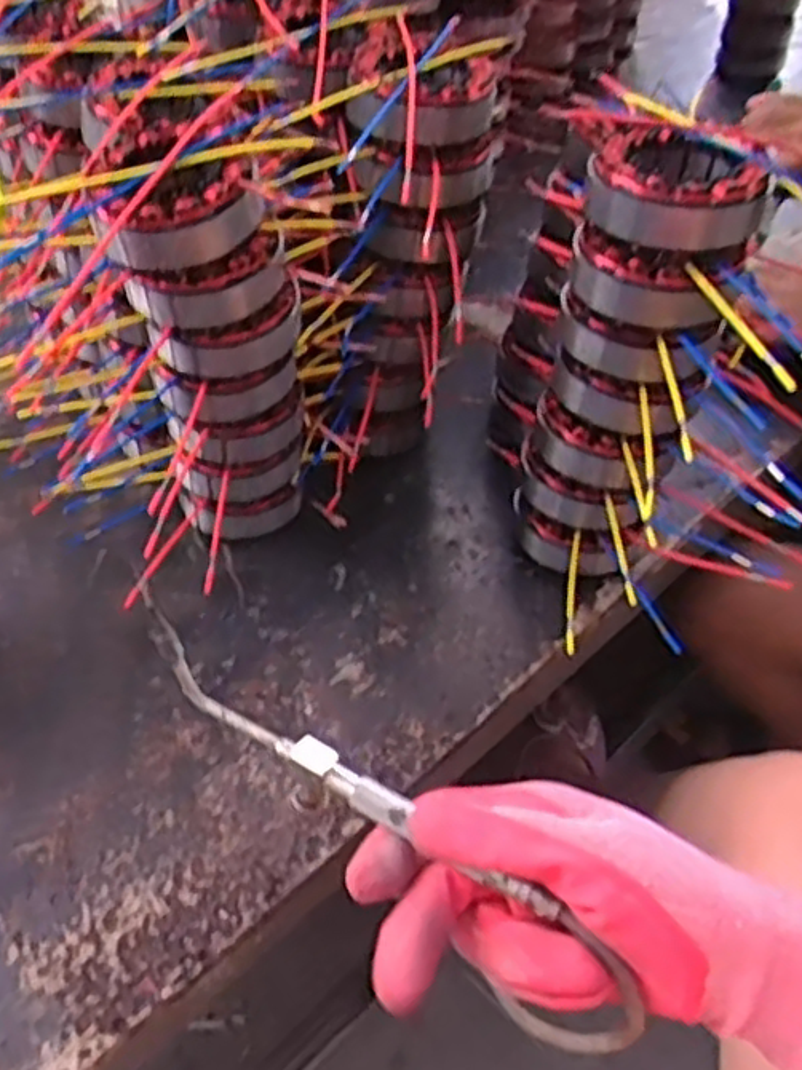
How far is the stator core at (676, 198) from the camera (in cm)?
48.0
